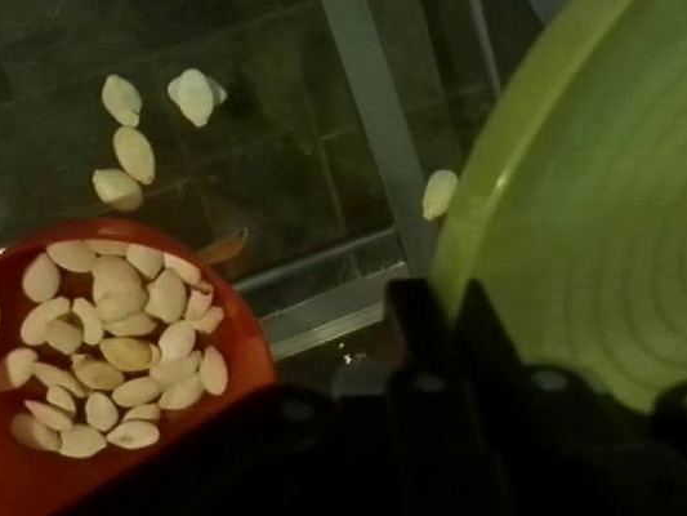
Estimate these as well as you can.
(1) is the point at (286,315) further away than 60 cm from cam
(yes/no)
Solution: Yes.
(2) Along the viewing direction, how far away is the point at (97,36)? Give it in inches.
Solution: 40.0 in.
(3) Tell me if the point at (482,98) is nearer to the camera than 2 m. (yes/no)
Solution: Yes.
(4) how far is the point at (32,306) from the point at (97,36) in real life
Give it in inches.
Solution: 29.6 in.
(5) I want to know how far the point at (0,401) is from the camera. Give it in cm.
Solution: 33.9 cm.
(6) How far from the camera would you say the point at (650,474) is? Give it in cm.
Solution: 10.3 cm.
